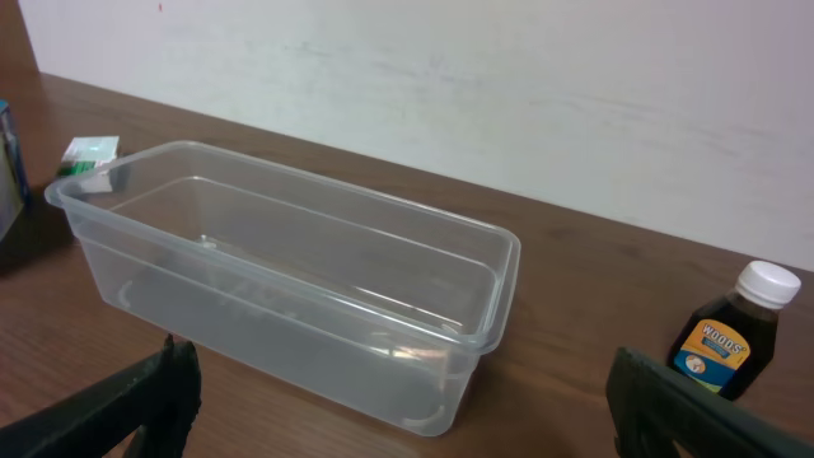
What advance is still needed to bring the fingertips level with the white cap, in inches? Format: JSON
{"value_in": 6.2}
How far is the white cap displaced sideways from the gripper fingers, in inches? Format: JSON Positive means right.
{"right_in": 9.3}
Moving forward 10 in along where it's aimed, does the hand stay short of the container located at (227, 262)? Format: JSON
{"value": false}
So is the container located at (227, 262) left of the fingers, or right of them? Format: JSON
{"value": "left"}
